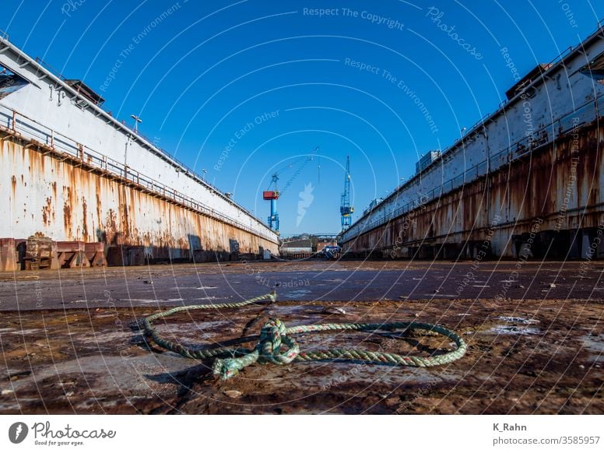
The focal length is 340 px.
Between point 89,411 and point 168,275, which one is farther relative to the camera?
point 168,275

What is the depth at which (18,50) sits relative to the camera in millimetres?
16509

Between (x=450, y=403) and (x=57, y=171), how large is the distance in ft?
63.3

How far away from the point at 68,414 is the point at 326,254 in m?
47.4

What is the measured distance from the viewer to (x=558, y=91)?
1824cm

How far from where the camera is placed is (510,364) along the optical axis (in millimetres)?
1782

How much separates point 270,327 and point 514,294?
4007mm

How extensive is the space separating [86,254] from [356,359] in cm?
1796

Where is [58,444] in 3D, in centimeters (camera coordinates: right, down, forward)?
(-88, 78, 122)

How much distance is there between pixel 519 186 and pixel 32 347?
61.8ft

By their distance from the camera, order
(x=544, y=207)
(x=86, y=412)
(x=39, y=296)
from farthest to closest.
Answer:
(x=544, y=207) → (x=39, y=296) → (x=86, y=412)

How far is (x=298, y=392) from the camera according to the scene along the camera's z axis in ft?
4.74

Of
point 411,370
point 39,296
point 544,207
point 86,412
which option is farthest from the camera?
point 544,207

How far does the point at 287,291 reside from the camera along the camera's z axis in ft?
18.5

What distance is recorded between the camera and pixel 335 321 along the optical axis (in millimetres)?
2992

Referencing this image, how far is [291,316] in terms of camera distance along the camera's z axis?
3.28 m

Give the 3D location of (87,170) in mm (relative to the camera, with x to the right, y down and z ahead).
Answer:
(-11444, -2969, 18132)

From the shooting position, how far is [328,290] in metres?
5.63

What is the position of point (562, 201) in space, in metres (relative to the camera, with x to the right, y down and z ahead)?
(10.45, -1.01, 13.48)

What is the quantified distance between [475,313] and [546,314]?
0.59 metres

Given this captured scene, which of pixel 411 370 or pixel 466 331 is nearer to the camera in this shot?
pixel 411 370

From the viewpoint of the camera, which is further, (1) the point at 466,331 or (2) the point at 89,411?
(1) the point at 466,331

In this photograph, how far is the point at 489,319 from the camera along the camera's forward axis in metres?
2.97
